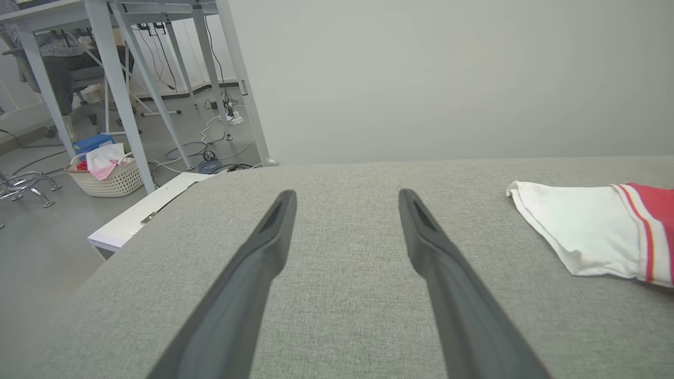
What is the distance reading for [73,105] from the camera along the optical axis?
77.93 inches

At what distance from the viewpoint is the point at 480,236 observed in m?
0.24

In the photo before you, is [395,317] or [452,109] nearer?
[395,317]

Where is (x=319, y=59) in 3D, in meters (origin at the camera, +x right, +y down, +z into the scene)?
(-0.035, -0.264, 0.554)

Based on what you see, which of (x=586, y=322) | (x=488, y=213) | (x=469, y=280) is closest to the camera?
(x=469, y=280)

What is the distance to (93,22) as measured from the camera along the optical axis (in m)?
0.71

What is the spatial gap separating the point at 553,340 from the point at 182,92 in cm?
315.5

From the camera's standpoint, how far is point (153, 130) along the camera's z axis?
6.328 ft

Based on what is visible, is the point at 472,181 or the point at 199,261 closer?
the point at 199,261

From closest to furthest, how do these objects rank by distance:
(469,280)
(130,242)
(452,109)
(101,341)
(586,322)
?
(469,280) < (586,322) < (101,341) < (130,242) < (452,109)

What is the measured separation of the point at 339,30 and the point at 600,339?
0.57 metres

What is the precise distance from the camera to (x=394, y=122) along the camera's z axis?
0.61m

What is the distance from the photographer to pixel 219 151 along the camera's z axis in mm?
1468

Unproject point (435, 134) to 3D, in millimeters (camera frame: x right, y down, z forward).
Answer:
(238, -112, 612)

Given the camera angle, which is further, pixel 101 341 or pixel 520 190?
pixel 520 190

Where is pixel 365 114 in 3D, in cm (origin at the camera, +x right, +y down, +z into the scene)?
(6.9, -15.9, 60.9)

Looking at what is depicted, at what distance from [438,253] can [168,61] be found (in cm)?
299.8

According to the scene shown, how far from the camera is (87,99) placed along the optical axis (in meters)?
2.00

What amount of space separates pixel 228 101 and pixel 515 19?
2.09 metres

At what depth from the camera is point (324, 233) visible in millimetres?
269

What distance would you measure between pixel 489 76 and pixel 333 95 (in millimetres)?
333

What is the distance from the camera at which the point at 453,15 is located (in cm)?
47.6

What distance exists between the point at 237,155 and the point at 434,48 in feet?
3.84
